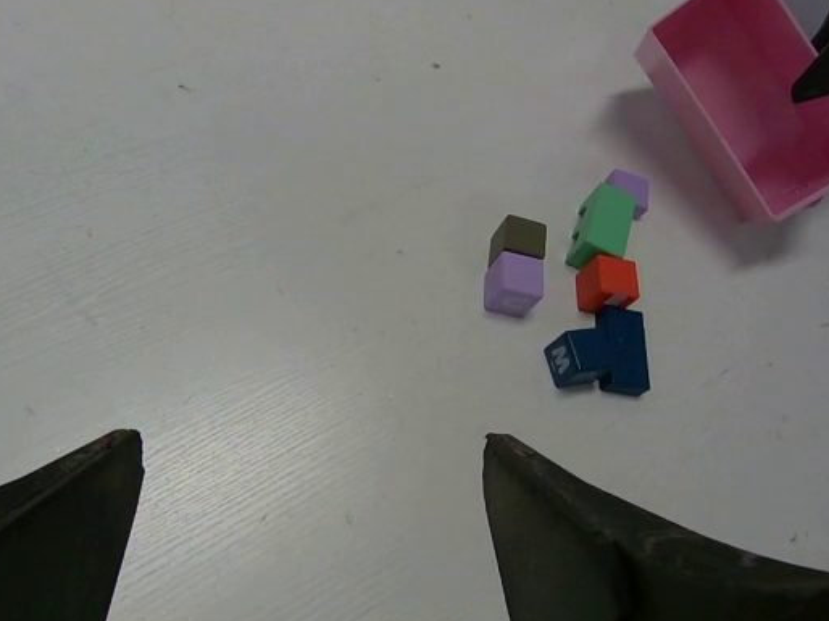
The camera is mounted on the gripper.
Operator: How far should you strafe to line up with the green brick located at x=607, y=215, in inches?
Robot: right 7.9 inches
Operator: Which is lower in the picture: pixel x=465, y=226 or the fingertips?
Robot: the fingertips
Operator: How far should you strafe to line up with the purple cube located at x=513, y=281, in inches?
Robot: right 4.8 inches
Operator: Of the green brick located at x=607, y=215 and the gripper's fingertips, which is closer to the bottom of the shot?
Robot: the gripper's fingertips
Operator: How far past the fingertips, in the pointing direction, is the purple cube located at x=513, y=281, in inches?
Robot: 9.0 inches
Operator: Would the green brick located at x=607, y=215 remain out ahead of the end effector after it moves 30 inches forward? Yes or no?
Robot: no
